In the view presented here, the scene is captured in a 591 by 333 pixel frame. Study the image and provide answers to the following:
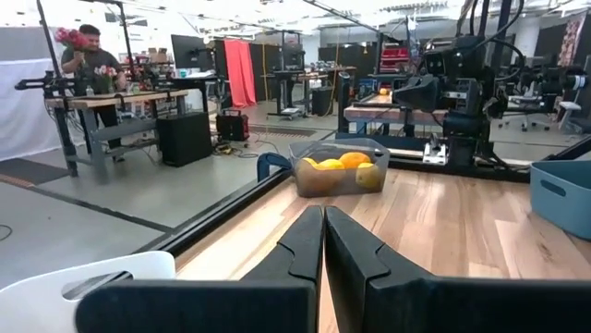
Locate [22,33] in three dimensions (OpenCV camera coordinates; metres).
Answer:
(-3.537, -1.738, 3.822)

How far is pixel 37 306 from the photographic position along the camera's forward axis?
0.252 meters

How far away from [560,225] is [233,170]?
322.2 cm

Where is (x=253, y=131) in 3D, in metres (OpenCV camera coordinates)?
(-0.759, -0.641, 5.175)

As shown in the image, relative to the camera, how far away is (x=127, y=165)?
3.736 meters

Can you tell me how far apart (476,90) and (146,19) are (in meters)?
5.574

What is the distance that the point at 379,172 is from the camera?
0.600 meters

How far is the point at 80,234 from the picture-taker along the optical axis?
7.190 feet

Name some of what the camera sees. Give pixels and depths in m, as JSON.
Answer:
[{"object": "table", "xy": [132, 98], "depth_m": 3.123}]

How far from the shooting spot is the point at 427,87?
52.8cm

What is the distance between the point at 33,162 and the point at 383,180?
4975 millimetres

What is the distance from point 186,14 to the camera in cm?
506.1

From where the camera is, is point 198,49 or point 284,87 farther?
point 284,87

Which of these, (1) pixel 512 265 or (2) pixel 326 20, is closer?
(1) pixel 512 265

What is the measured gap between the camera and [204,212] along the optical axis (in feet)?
8.147

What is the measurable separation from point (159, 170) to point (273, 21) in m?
3.477

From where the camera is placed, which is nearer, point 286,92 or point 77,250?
point 77,250

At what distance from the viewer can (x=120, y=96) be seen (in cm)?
307.0
